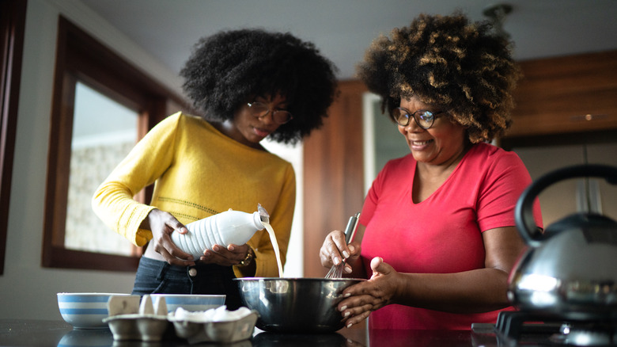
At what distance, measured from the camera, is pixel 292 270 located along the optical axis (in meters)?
4.00

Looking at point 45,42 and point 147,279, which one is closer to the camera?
point 147,279

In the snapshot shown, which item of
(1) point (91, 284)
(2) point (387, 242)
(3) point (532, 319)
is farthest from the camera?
(1) point (91, 284)

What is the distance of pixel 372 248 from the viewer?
55.2 inches

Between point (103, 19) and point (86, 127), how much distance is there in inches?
26.9

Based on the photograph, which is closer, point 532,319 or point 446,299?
point 532,319

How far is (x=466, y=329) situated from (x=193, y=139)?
93cm

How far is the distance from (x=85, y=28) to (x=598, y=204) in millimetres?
3512

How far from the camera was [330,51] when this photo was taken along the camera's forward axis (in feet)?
11.9

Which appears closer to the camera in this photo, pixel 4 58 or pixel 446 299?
pixel 446 299

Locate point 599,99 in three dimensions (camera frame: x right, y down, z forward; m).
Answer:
(2.06, -0.52, 3.56)

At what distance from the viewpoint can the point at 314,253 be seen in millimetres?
3947

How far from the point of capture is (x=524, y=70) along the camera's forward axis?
3744 mm

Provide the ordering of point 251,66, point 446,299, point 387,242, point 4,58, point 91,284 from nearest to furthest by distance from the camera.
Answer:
point 446,299 < point 387,242 < point 251,66 < point 4,58 < point 91,284

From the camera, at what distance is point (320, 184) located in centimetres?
405

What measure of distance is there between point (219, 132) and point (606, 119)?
3.04 m

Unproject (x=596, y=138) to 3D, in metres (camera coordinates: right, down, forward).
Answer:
(2.10, -0.26, 3.67)

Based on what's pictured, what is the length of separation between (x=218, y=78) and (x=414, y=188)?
0.77 meters

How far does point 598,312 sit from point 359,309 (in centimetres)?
42

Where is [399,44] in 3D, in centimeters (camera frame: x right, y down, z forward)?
(26, -37, 147)

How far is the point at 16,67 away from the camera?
2391mm

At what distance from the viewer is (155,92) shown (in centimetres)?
378

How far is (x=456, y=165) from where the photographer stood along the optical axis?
4.66 feet
